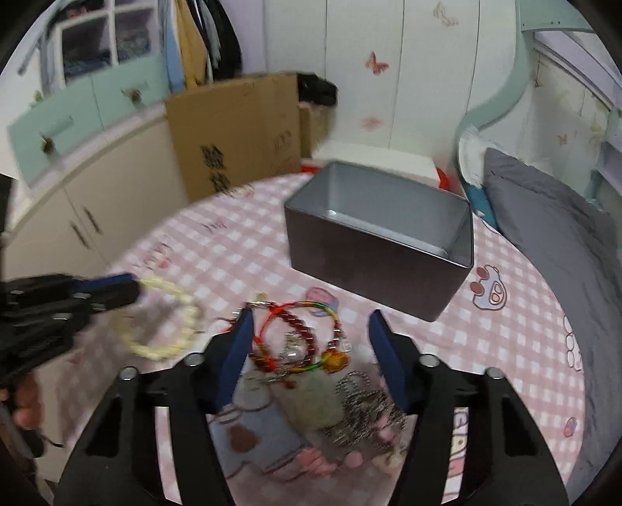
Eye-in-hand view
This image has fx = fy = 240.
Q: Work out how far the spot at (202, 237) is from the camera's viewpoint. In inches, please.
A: 9.8
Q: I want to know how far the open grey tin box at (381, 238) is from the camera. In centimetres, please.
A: 14.7
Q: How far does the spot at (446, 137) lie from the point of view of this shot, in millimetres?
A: 1060
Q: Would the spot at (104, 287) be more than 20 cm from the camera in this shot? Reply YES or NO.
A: NO
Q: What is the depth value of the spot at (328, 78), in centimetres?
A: 104.5
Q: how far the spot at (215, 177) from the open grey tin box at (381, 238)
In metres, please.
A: 0.876
